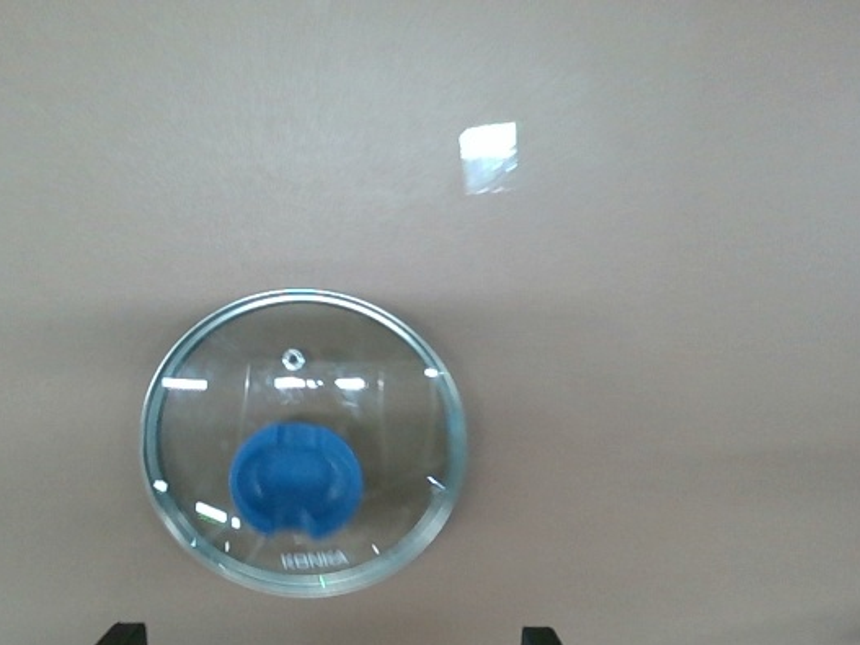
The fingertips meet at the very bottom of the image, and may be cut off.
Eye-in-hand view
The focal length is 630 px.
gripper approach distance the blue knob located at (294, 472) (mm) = 127
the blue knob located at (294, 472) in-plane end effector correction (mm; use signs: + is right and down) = (-28, -17)
